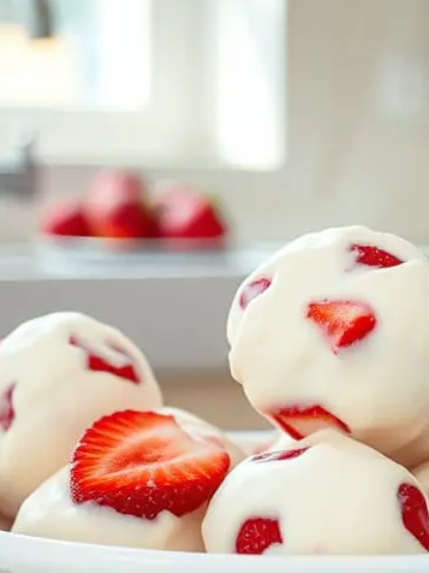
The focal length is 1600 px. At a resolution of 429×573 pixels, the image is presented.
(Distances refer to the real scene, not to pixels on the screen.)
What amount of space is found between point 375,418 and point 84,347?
0.14m

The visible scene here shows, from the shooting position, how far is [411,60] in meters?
2.68

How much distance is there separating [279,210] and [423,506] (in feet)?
6.96

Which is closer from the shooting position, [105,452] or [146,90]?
[105,452]

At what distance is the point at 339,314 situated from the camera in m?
0.51

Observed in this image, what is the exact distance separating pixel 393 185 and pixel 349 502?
7.33 ft

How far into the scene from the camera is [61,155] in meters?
2.61

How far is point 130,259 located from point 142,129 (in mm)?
696

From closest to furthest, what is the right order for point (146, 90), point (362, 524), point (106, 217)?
point (362, 524), point (106, 217), point (146, 90)

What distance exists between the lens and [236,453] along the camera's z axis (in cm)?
57

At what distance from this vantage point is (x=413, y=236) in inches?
108

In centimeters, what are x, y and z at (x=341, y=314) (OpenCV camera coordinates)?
(4, 1, 51)

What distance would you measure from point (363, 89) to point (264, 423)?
0.95 meters

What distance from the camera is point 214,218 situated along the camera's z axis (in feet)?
7.05

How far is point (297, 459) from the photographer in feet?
1.65

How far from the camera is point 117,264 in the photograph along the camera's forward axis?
2034mm

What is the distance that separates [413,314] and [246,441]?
0.21 metres

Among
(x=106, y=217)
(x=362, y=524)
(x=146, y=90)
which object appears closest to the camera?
(x=362, y=524)

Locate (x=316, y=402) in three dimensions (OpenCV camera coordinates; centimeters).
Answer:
(3, 4, 51)

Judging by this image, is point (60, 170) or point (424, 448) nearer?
point (424, 448)

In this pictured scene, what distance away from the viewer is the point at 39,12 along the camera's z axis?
6.78 ft

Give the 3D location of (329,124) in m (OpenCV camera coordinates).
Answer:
(0.19, -0.26, 2.63)

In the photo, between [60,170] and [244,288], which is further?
[60,170]
